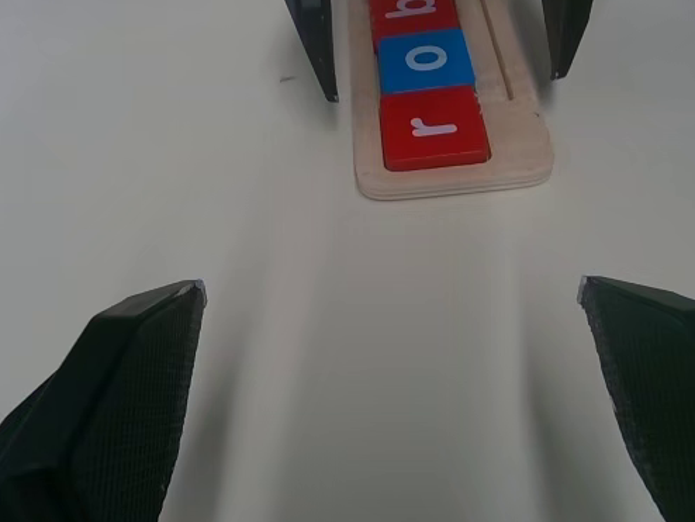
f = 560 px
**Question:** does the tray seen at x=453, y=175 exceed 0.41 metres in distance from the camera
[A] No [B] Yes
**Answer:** A

